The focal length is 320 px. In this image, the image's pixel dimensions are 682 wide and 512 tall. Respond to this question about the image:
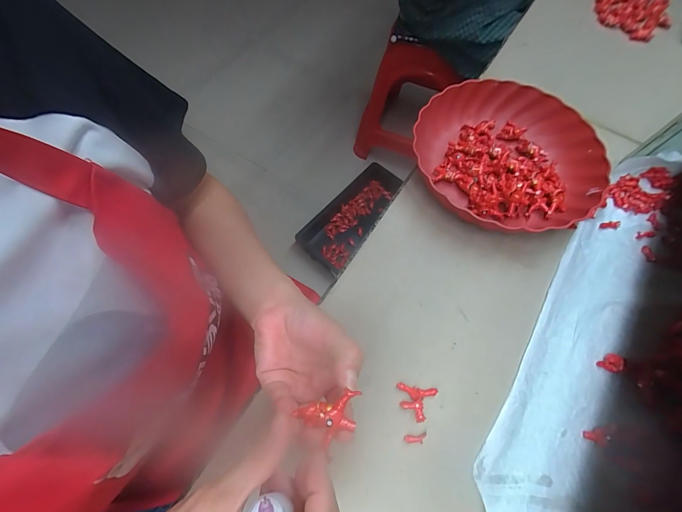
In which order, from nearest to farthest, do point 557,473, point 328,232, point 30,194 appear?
point 30,194 < point 557,473 < point 328,232

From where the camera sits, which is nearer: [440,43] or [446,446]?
[446,446]

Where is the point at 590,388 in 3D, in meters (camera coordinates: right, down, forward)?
(0.256, 0.137, 0.339)

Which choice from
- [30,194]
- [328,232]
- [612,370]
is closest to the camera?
[30,194]

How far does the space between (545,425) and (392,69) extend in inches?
41.14

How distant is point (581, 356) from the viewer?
0.352 metres

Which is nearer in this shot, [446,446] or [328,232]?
[446,446]

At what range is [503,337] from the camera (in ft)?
1.219

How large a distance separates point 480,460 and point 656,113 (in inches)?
26.74

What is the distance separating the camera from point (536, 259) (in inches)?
16.15

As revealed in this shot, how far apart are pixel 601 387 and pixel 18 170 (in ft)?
1.612

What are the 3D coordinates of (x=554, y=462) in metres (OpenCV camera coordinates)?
(0.202, 0.196, 0.311)

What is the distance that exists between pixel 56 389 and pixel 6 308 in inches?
1.96

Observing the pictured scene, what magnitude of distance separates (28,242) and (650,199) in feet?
2.009

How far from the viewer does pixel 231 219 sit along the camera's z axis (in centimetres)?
35.0

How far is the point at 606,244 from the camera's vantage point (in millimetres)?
409

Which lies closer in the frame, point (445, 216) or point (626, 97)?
point (445, 216)

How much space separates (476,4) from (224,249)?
0.827m

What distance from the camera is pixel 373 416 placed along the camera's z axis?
34.0cm

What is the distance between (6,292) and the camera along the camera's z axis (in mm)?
146

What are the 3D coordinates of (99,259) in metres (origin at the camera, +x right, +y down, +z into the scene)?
(-0.141, 0.002, 0.183)

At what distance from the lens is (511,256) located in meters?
0.410

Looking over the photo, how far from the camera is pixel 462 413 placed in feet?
1.110
